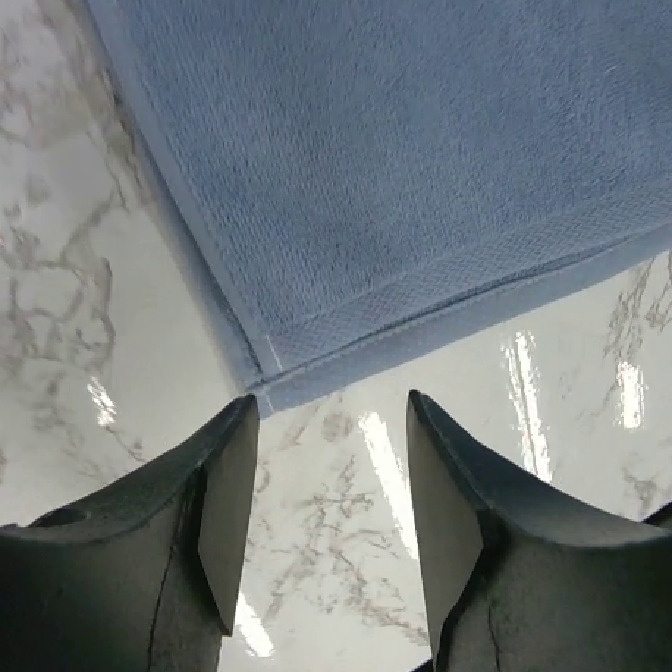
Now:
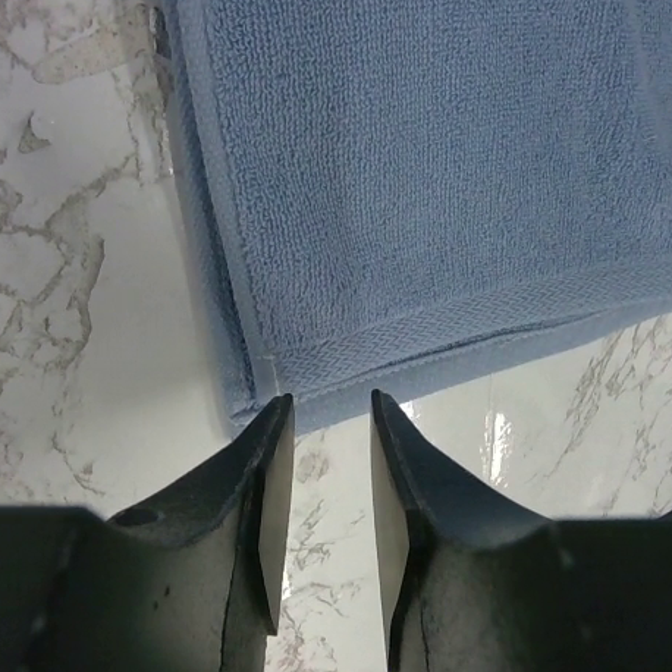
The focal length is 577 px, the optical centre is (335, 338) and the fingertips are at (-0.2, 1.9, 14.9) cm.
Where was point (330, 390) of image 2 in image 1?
[334, 356]
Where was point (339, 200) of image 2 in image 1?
[300, 192]
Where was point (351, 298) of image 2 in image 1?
[329, 275]
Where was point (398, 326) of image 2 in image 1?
[384, 292]
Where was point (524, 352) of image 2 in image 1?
[533, 298]
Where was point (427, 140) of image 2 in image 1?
[373, 122]
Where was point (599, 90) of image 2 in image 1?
[545, 35]
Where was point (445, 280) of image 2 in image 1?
[423, 244]
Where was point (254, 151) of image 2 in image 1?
[209, 167]
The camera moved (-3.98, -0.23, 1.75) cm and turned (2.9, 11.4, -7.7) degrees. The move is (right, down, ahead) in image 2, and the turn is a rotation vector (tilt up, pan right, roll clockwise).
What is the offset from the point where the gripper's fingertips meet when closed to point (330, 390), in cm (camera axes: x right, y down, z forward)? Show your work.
In image 1: (334, 356)
Lens distortion: small
Corrected for the turn = (334, 356) rotated by (-2.9, -11.4, 7.7) degrees = (213, 378)
Shift in x = 213 - 330 = -117 px
Pixels from centre = 213 - 335 = -122 px
Depth = (focal length · move right - pixels from centre · move ahead) / shift = (577 · (-3.98) - (-122) · 1.75) / (-117) = (-2296.46 - (-213.5)) / (-117) = -2082.96 / (-117) = 17.8 cm
Right of the camera = (x - centre x) · depth / focal length = (330 - 335) · 17.8 / 577 = -0.2 cm
Down from the camera = (y - centre y) · depth / focal length = (390 - 338) · 17.8 / 577 = 1.6 cm
Offset = (right, down, depth) - fingertips = (-0.2, 1.6, 17.8) - (-0.2, 1.9, 14.9) = (0.0, -0.3, 2.9) cm
Would the fingertips close on that exact spot? no
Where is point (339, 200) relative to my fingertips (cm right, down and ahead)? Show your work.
In image 1: (300, 192)
Lens distortion: small
Corrected for the turn = (300, 192) rotated by (-2.9, -11.4, 7.7) degrees = (202, 208)
Shift in x = 202 - 339 = -137 px
Pixels from centre = 202 - 335 = -133 px
Depth = (focal length · move right - pixels from centre · move ahead) / shift = (577 · (-3.98) - (-133) · 1.75) / (-137) = (-2296.46 - (-232.75)) / (-137) = -2063.71 / (-137) = 15.1 cm
Right of the camera = (x - centre x) · depth / focal length = (339 - 335) · 15.1 / 577 = 0.1 cm
Down from the camera = (y - centre y) · depth / focal length = (200 - 338) · 15.1 / 577 = -3.6 cm
Offset = (right, down, depth) - fingertips = (0.1, -3.6, 15.1) - (-0.2, 1.9, 14.9) = (0.3, -5.5, 0.2) cm
Would the fingertips close on that exact spot? no
